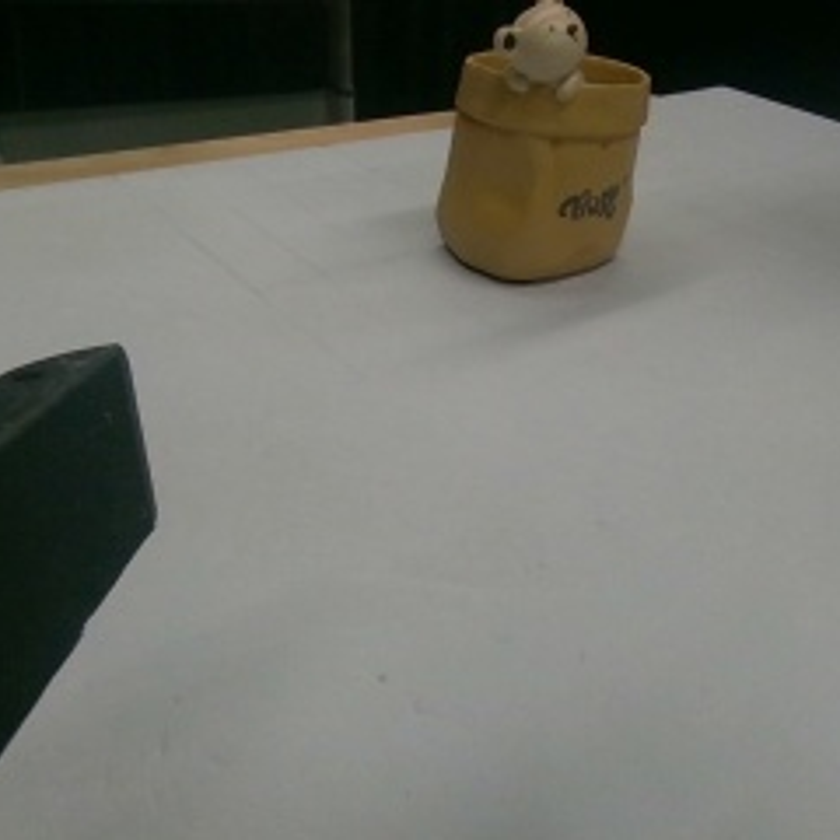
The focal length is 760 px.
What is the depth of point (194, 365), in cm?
24.6
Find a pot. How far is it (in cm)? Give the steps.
Position in the image: (544, 166)
Edges: (454, 126), (636, 160)
Size in pixels = sqrt((636 - 454)^2 + (160 - 126)^2) = 185 px
Physical size: about 7.5 cm
Depth = focal length * physical size / size in pixels = 760 * 7.5 / 185 = 30.8 cm
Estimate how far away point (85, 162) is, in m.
0.396
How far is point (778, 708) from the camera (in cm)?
15.9
